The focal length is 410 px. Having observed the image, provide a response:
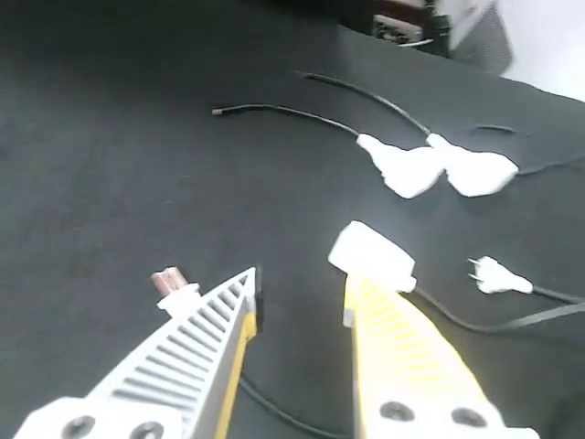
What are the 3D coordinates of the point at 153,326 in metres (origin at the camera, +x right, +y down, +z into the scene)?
(-0.072, 0.063, 0.233)

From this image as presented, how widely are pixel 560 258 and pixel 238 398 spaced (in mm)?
281

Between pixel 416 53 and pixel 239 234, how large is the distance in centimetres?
27.7

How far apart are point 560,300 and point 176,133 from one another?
0.31m

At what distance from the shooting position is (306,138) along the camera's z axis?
32.8 centimetres

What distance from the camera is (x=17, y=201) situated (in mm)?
248

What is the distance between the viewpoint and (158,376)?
3.36 inches

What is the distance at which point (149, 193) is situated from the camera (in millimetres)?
272

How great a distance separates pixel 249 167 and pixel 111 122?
101mm

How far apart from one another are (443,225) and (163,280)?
212 mm

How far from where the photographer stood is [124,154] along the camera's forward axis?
0.923 feet

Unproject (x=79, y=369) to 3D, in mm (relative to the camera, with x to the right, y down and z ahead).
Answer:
(-105, 80, 215)

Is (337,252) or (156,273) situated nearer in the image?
(156,273)

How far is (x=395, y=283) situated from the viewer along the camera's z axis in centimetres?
27.0

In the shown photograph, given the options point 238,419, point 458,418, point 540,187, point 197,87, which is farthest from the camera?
point 540,187

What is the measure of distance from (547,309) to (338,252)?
0.560ft

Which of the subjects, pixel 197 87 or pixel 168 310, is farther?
pixel 197 87

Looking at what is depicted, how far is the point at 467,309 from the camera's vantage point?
0.29m

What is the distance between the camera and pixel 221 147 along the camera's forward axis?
0.995 ft

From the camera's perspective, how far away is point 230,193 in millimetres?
287

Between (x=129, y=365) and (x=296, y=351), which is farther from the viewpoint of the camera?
(x=296, y=351)

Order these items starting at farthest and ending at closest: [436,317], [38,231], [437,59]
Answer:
1. [437,59]
2. [436,317]
3. [38,231]

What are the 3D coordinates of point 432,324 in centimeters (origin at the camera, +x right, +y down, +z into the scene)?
(10.1, 7.4, 27.9)
